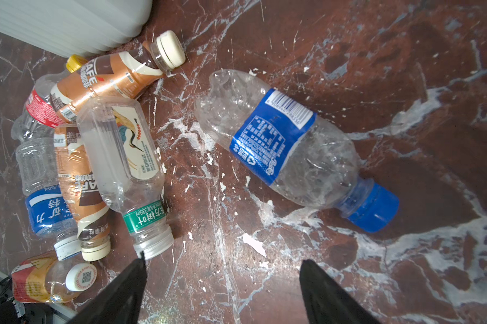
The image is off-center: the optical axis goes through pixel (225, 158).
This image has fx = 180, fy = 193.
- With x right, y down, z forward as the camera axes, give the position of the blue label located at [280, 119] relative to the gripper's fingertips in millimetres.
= (44, -80, 38)
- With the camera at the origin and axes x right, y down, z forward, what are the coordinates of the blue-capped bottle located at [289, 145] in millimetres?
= (51, -12, 136)
